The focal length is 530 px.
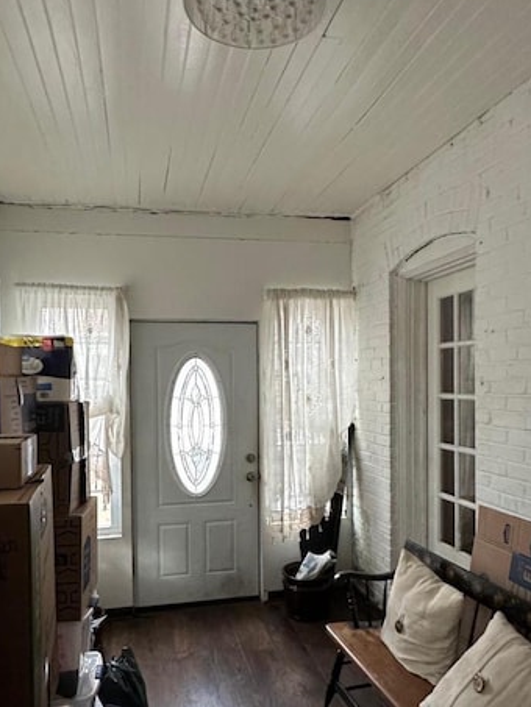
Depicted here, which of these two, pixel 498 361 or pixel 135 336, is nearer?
pixel 498 361

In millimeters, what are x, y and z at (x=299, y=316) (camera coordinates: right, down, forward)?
(239, -243, 3894)

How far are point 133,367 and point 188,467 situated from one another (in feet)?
2.67

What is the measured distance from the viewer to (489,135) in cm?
248

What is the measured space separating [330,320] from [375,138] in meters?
1.44

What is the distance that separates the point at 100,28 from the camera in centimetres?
186

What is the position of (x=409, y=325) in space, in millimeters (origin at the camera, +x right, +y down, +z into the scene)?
(897, -151, 3358)

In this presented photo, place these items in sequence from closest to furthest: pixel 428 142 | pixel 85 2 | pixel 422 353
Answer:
1. pixel 85 2
2. pixel 428 142
3. pixel 422 353

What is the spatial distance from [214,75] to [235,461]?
2518 millimetres

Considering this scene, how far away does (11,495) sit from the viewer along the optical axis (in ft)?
4.15

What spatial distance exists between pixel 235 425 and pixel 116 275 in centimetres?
134

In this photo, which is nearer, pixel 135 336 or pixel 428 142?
pixel 428 142

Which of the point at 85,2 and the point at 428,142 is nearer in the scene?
the point at 85,2

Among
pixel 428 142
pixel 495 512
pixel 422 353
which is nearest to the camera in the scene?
pixel 495 512

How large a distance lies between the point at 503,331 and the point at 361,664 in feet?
5.15

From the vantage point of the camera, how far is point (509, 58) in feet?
6.92

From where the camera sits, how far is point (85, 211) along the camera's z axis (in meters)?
3.67

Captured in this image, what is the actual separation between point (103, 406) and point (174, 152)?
1668 millimetres

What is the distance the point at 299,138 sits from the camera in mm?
2720

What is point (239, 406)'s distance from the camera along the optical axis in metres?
3.87

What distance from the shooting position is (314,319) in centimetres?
391

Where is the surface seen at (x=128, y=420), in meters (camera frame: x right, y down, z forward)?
(-0.95, 0.49, 3.65)

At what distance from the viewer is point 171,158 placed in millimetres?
2939
